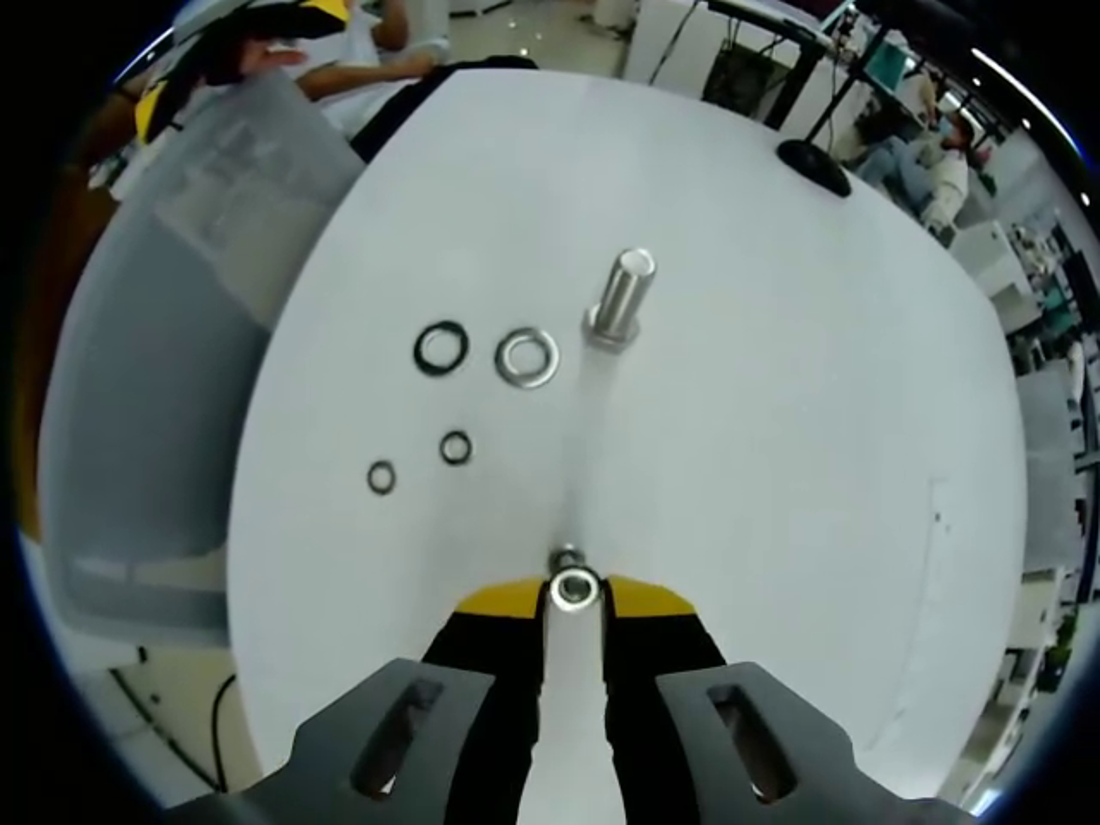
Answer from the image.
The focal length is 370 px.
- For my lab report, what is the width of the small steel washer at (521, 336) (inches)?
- 1.4 inches
